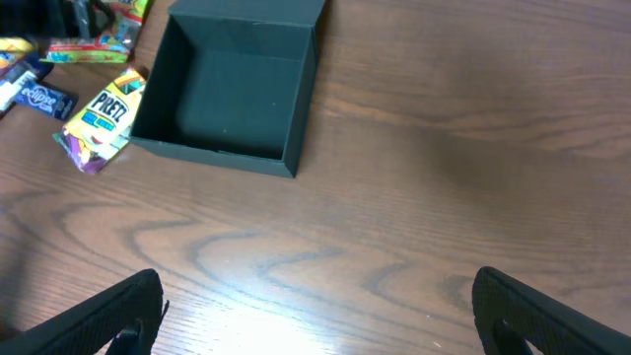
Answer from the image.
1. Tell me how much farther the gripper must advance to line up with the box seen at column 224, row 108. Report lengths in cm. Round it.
around 39 centimeters
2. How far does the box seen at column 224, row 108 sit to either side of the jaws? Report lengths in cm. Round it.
left 13 centimeters
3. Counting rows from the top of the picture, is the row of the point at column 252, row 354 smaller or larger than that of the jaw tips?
larger
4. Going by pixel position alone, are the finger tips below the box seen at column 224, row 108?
yes
